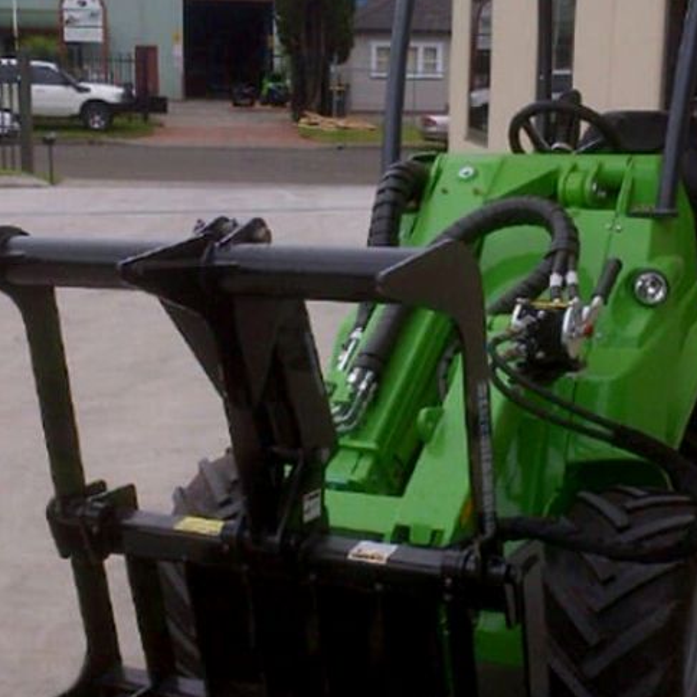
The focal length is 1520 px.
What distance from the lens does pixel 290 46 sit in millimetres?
41761

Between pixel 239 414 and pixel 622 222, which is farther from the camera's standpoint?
pixel 622 222

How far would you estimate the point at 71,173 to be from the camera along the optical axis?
2375 cm

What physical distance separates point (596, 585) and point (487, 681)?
821mm

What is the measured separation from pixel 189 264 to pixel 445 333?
1.17m

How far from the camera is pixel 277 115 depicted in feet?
144

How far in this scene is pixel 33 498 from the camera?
5959mm

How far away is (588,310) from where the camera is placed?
3662 millimetres

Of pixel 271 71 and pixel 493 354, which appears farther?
pixel 271 71

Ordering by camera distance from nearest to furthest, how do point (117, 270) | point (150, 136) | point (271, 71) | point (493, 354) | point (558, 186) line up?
1. point (117, 270)
2. point (493, 354)
3. point (558, 186)
4. point (150, 136)
5. point (271, 71)

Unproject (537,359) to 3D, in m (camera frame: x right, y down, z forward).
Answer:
(0.45, 0.03, 3.62)

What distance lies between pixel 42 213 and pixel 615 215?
40.8 feet

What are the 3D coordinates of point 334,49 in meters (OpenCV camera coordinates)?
(-0.37, -8.19, 42.09)

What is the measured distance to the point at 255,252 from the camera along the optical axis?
2781mm

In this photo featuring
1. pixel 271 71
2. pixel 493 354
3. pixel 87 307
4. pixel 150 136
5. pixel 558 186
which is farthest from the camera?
pixel 271 71

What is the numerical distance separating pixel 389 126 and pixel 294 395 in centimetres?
202

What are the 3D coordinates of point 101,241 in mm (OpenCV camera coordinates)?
(-484, -210, 3021)

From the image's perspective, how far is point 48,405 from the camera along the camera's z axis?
330 centimetres

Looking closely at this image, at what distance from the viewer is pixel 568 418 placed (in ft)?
11.9

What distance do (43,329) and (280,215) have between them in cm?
1271

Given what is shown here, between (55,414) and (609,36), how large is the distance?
7.06 m

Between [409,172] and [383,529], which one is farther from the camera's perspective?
[409,172]

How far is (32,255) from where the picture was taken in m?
3.01
